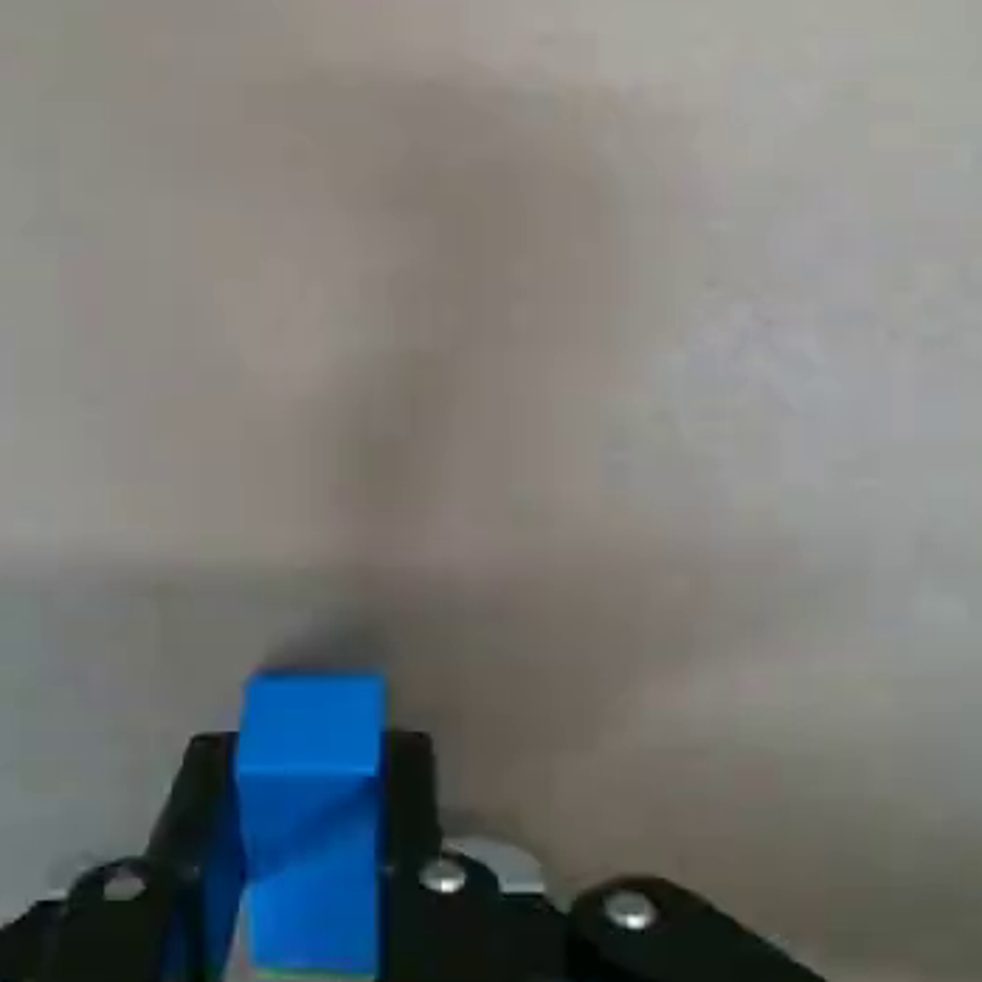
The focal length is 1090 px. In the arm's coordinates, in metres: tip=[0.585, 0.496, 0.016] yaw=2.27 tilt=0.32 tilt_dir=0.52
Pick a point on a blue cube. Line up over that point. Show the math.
Blue cube: pixel (308, 811)
Spot straight below the gripper: (318, 780)
Gap right in the image: about 0.001 m
Gap up in the image: about 0.009 m (as if seen from straight overhead; perspective puts the point's pixel below the landing spot)
Image right, in the arm's axes = (cos(yaw), sin(yaw)) = (cos(2.27), sin(2.27)) = (-0.644, 0.765)
Image up, in the arm's axes = (-sin(yaw), cos(yaw)) = (-0.765, -0.644)
Move = gap right * image right + gap up * image up = 0.001 * (-0.644, 0.765) + 0.009 * (-0.765, -0.644) = (-0.008, -0.005) m
Goal = tip + move = (0.585, 0.496) + (-0.008, -0.005) = (0.577, 0.491) m
Distance to move = sqrt((-0.008)^2 + (-0.005)^2) = 0.009 m
Already lined up (within 0.02 m)? 0.009 < 0.02, so yes
